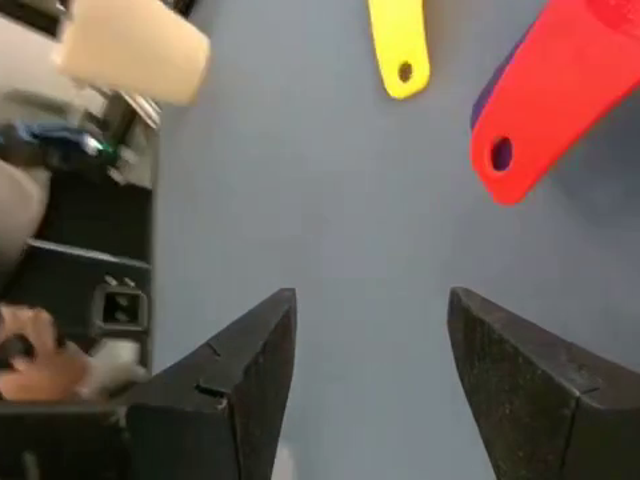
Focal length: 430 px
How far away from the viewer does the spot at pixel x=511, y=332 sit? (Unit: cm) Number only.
7.9
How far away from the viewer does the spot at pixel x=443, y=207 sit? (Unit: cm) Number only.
19.8
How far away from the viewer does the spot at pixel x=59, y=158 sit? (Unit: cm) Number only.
85.3
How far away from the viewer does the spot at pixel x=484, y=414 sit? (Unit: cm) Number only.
8.8
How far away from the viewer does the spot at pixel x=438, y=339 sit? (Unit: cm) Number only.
18.5
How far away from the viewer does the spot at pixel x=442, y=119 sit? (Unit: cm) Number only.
20.9
